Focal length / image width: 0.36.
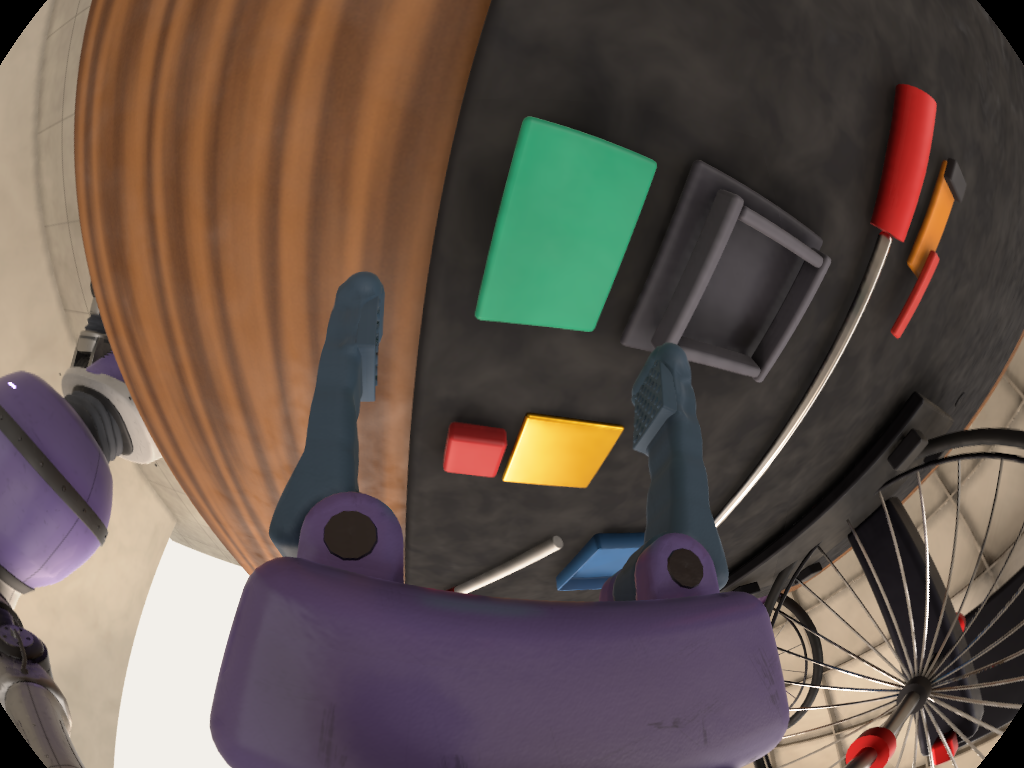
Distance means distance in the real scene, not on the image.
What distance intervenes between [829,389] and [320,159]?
1.518 feet

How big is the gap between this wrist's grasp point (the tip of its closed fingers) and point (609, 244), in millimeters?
67

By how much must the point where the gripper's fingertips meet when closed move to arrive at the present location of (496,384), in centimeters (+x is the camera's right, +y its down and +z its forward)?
(-1.3, 1.8, 10.6)

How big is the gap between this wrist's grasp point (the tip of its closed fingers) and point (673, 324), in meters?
0.098

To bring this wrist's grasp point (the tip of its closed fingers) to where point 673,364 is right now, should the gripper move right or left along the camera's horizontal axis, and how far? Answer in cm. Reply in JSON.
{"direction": "right", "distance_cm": 5.6}

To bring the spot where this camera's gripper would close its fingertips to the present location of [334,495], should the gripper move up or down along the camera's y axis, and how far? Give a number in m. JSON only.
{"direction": "down", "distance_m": 0.038}

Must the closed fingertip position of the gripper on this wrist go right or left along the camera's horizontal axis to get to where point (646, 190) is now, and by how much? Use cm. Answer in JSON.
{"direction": "right", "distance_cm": 5.8}

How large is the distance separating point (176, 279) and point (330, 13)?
0.693 ft

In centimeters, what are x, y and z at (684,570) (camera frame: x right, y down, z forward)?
(3.5, 3.8, 6.1)

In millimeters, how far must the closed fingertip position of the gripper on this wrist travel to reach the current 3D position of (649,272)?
103

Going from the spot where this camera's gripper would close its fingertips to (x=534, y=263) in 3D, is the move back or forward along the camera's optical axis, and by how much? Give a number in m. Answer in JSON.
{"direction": "forward", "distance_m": 0.021}

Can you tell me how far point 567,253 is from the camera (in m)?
0.155

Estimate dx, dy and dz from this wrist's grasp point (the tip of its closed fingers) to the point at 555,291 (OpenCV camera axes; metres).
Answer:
(0.018, -0.026, 0.032)

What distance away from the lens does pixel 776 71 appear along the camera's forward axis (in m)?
0.111

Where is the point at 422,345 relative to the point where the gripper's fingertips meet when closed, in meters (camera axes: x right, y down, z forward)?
(-0.058, -0.006, 0.086)

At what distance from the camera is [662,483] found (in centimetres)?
9.2

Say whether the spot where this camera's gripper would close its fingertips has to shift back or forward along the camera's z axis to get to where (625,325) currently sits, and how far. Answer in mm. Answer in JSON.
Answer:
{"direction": "forward", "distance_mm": 83}

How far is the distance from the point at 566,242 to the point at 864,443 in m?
0.554

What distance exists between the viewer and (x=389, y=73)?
13.1 cm

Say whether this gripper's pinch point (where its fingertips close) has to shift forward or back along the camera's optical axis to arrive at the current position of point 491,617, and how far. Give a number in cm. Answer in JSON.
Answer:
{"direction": "back", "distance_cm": 9.6}
